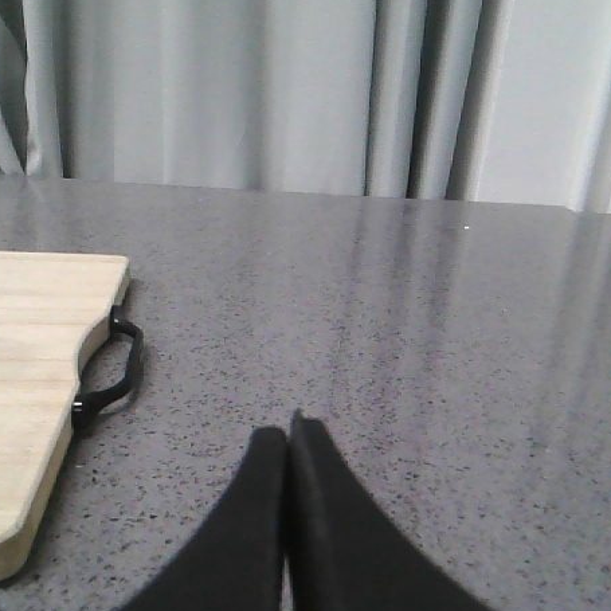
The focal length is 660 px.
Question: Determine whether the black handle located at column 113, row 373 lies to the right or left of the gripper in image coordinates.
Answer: left

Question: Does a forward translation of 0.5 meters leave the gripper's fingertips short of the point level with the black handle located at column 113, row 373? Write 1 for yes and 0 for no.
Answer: 0

